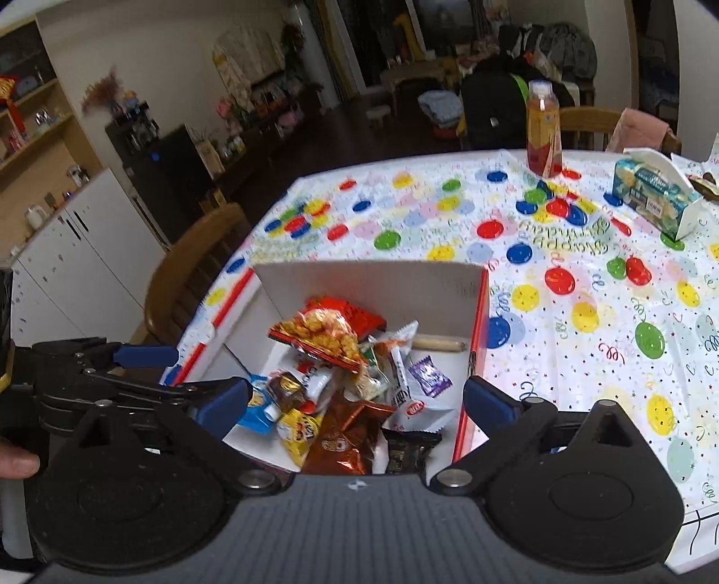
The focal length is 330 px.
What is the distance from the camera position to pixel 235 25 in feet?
8.846

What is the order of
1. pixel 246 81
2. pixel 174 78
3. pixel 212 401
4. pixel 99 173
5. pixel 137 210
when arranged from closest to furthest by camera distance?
pixel 212 401, pixel 99 173, pixel 137 210, pixel 174 78, pixel 246 81

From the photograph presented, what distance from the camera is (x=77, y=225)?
1.373 m

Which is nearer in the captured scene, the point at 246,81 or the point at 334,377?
the point at 334,377

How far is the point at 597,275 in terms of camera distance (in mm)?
361

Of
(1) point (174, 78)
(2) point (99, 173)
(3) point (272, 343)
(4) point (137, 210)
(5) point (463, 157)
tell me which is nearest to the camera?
(3) point (272, 343)

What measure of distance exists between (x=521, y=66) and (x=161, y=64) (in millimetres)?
2832

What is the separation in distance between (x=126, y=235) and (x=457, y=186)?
197.5 centimetres

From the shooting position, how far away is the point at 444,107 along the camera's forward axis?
2.318 m

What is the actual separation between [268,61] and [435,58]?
84.48 inches

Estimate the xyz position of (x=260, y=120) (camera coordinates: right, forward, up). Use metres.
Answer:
(-1.008, 3.098, 1.894)

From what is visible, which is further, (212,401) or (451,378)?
(451,378)

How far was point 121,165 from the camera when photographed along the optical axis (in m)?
1.930

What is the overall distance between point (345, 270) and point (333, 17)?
519.3 cm

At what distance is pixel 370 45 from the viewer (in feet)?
12.719

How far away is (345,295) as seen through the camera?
1.278 feet

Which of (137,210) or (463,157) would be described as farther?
(137,210)

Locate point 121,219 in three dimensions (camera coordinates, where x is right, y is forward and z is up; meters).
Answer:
(-1.442, 1.660, 0.491)

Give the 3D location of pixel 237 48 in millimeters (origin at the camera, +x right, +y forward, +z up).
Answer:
(-1301, 2775, 2777)

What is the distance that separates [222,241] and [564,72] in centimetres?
211.6

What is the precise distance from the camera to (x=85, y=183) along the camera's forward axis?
5.174 ft

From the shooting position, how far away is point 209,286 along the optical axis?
32.43 inches

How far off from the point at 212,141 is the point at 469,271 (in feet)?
10.522
